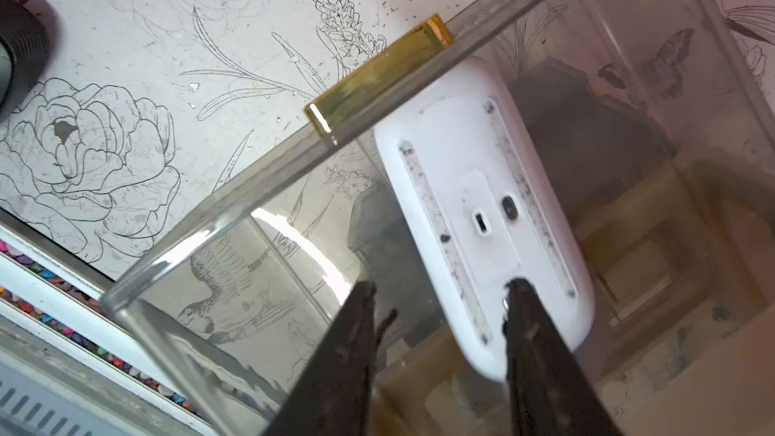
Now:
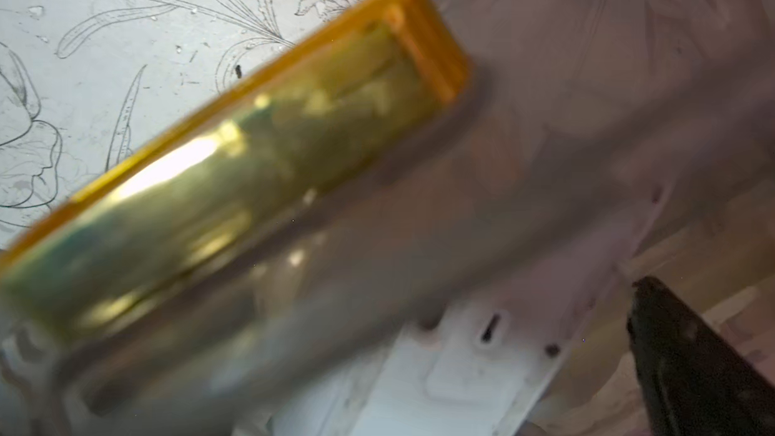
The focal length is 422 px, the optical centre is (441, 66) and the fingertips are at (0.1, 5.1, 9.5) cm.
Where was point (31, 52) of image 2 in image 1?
[181, 114]
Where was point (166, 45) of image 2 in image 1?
[271, 116]
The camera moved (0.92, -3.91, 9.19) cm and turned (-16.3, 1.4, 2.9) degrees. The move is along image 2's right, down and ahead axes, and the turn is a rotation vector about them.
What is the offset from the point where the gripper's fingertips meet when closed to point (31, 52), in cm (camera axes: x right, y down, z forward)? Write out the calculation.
Match in image 1: (181, 114)
Lens distortion: small
Corrected for the turn = (181, 114) rotated by (16.3, -1.4, -2.9) degrees = (165, 7)
Shift in x = 165 − 31 = 134 px
Pixels from centre = 165 − 441 = -276 px
Depth = (focal length × move right − pixels from centre × move ahead) / shift = (422 × 0.92 − (-276) × 9.19) / 134 = (388.24 − (-2536.44)) / 134 = 2924.68 / 134 = 21.8 cm
Right of the camera = (x − centre x) × depth / focal length = (31 − 441) × 21.8 / 422 = -21.2 cm
Down from the camera = (y − centre y) × depth / focal length = (52 − 66) × 21.8 / 422 = -0.7 cm
From the fingertips = (right, down, depth) − fingertips = (-21.2, -0.7, 21.8) − (0.1, 5.1, 9.5) = (-21.3, -5.8, 12.3) cm
Between the fingers? no
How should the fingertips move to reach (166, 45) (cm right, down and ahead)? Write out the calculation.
Match in image 1: (271, 116)
Lens distortion: small
Corrected for the turn = (271, 116) rotated by (16.3, -1.4, -2.9) degrees = (258, 4)
Shift in x = 258 − 166 = 92 px
Pixels from centre = 258 − 441 = -183 px
Depth = (focal length × move right − pixels from centre × move ahead) / shift = (422 × 0.92 − (-183) × 9.19) / 92 = (388.24 − (-1681.77)) / 92 = 2070.01 / 92 = 22.5 cm
Right of the camera = (x − centre x) × depth / focal length = (166 − 441) × 22.5 / 422 = -14.7 cm
Down from the camera = (y − centre y) × depth / focal length = (45 − 66) × 22.5 / 422 = -1.1 cm
From the fingertips = (right, down, depth) − fingertips = (-14.7, -1.1, 22.5) − (0.1, 5.1, 9.5) = (-14.8, -6.2, 13.0) cm
Between the fingers? no
